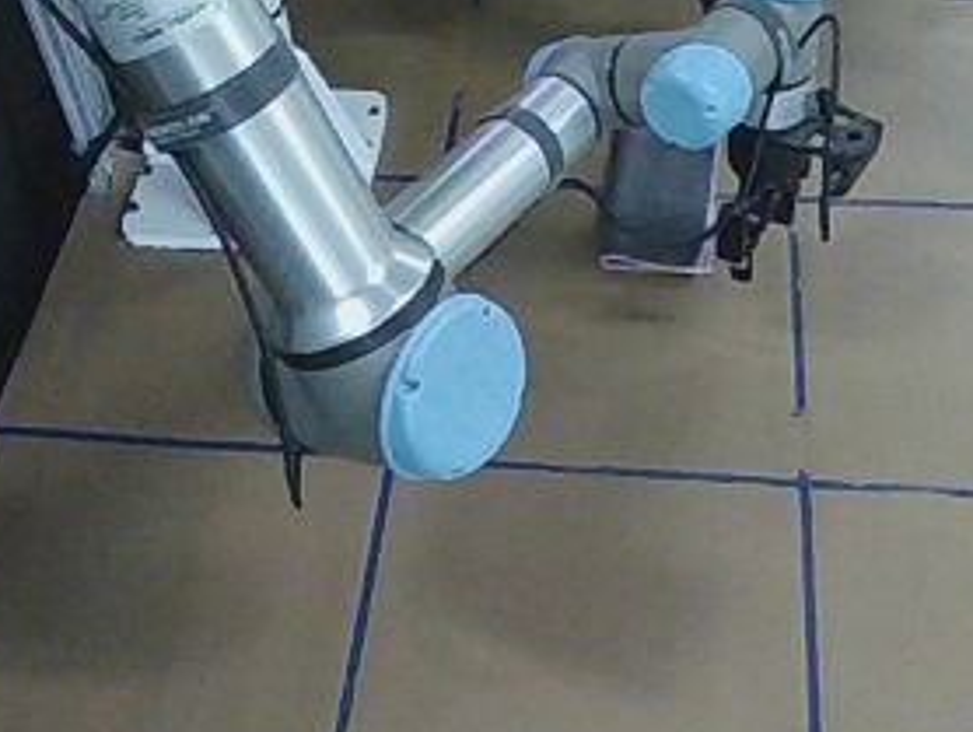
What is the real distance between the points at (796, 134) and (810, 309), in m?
0.252
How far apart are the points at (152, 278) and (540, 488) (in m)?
0.502
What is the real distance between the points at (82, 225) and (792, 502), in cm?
83.9
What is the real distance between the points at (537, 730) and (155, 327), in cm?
60.9
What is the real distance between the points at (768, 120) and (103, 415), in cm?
69.7
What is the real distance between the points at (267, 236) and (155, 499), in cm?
56.1
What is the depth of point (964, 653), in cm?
113.2
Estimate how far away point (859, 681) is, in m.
1.112
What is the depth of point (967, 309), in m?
1.366
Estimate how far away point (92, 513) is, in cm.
121.7
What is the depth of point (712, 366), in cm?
131.9
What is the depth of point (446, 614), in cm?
115.2
